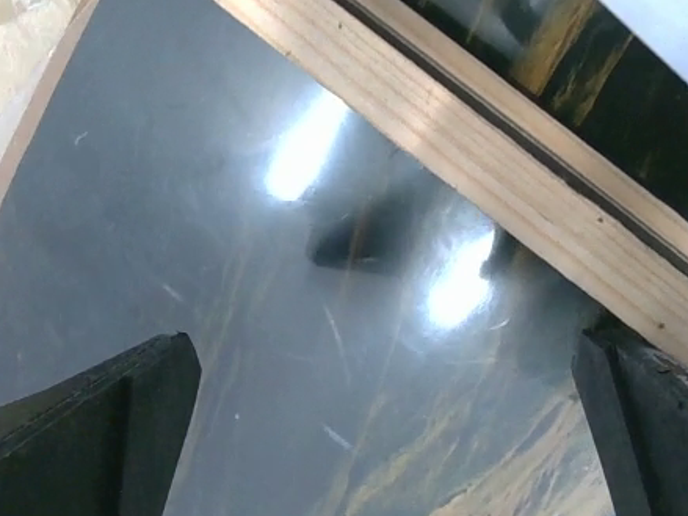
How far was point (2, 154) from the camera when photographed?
8.32 inches

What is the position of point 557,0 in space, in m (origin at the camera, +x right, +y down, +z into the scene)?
(0.042, -0.051, 0.127)

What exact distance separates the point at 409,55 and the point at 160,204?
0.299 ft

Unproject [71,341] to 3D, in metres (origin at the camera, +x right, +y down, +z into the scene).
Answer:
(-0.085, 0.026, 0.225)

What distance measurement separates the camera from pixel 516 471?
17.2 cm

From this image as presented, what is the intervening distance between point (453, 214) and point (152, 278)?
93 mm

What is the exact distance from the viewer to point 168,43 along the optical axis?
16.9cm

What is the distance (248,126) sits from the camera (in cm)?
16.8

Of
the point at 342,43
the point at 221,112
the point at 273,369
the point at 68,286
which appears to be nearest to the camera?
the point at 342,43

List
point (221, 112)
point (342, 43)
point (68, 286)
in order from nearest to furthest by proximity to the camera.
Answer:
point (342, 43) < point (221, 112) < point (68, 286)

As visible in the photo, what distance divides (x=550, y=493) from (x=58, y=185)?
16.0 cm

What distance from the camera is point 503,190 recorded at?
0.124 meters

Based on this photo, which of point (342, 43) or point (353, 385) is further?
point (353, 385)

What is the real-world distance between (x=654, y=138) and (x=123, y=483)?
11.7cm

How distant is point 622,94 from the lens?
128 mm

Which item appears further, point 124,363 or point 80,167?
point 80,167

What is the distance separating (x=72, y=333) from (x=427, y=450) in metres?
0.118

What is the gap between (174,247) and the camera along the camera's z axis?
0.192 m

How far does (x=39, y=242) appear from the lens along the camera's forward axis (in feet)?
0.706

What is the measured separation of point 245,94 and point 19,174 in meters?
0.084

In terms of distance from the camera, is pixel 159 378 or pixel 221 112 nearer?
pixel 159 378

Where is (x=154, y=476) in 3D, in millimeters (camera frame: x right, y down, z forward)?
(-35, 41, 133)

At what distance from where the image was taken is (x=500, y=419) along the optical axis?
168 millimetres
